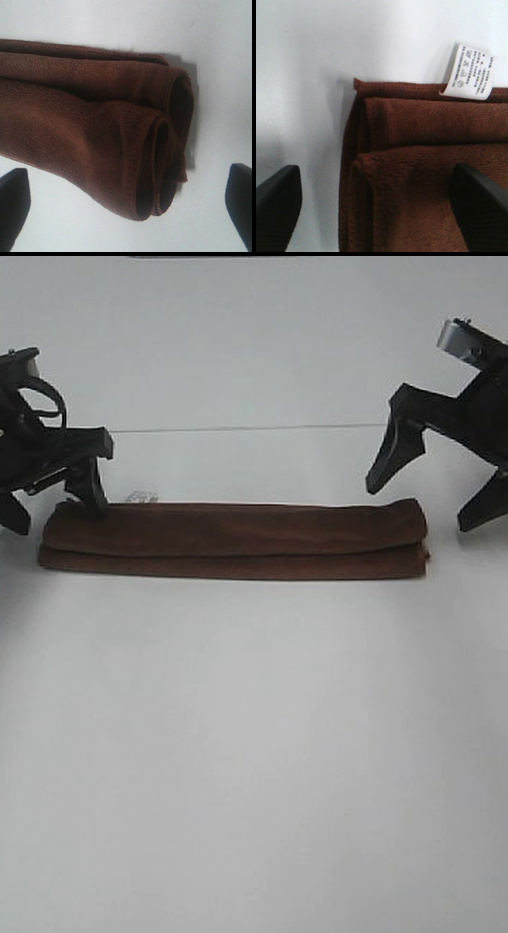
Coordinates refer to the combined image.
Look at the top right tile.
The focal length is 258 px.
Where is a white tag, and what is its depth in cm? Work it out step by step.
Position in the image: (467, 71)
Edges: (463, 97), (479, 50)
Size in the image = sqrt((479 - 463)^2 + (97 - 50)^2) = 50 px
Real size ≈ 2.9 cm
Depth = focal length * real size / size in the image = 258 * 2.9 / 50 = 15.0 cm
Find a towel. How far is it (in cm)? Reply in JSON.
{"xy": [440, 173], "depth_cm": 11.9}
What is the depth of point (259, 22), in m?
0.128
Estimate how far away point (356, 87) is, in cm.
13.7
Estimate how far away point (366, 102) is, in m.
0.127
